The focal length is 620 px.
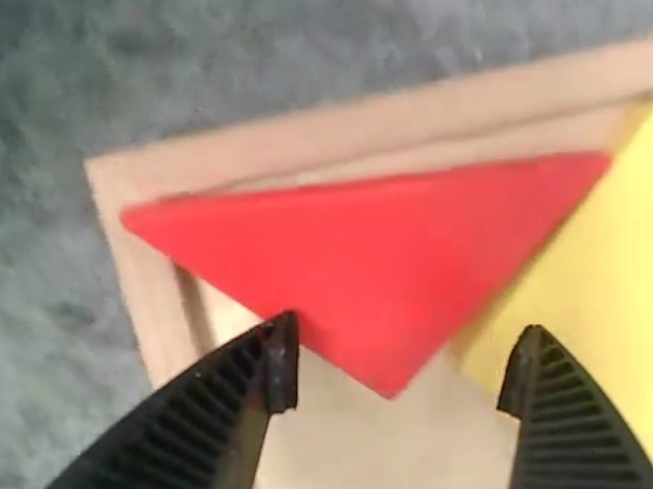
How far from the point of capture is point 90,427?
135 millimetres

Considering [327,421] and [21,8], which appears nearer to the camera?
[21,8]

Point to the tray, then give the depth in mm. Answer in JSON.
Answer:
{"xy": [145, 278], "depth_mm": 124}

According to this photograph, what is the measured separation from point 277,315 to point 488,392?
0.06 meters

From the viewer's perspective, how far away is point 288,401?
0.12m

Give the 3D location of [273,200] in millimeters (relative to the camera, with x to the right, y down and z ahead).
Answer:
(-11, -9, 122)

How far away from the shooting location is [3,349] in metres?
0.13

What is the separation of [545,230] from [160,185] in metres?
0.08

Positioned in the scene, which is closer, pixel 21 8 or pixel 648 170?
pixel 21 8

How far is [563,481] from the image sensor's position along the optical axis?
0.277 feet

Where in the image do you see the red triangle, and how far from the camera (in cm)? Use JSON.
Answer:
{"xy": [376, 258], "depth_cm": 12.9}

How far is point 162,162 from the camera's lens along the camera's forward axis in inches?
4.57

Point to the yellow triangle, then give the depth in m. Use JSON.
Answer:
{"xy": [608, 293], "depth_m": 0.139}

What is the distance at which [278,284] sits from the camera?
0.13 metres

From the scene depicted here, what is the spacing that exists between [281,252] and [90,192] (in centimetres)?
3.9

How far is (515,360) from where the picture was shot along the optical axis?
116 mm

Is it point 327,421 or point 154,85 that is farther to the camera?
point 327,421

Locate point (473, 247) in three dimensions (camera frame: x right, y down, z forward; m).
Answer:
(0.031, 0.001, 0.131)

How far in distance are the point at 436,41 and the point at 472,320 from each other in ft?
0.20

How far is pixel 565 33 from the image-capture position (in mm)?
129
